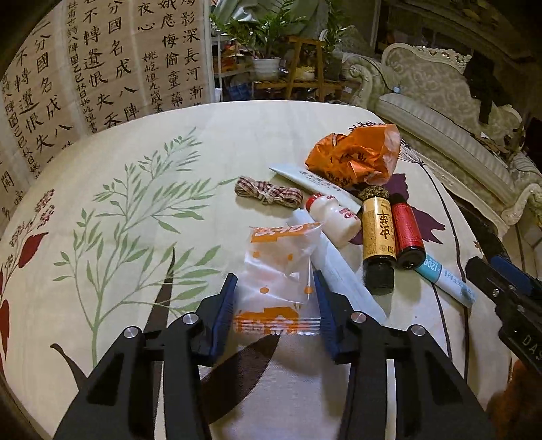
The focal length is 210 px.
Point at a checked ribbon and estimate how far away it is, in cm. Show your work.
Pixel: (268, 191)
Opposite edges: (266, 204), (271, 183)
Apparent span = sqrt((271 - 266)^2 + (204 - 183)^2) = 22 px
Actual span ≈ 1.8 cm
Distance from the camera = focal length * actual span / apparent span = 210 * 1.8 / 22 = 17.2 cm
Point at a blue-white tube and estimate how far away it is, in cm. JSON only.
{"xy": [444, 279], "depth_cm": 11.5}
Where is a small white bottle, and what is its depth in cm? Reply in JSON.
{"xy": [334, 215], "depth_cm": 13.1}
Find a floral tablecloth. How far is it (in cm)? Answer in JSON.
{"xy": [136, 190], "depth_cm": 17.9}
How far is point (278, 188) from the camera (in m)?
0.161
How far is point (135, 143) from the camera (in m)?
0.246
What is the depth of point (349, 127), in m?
0.272
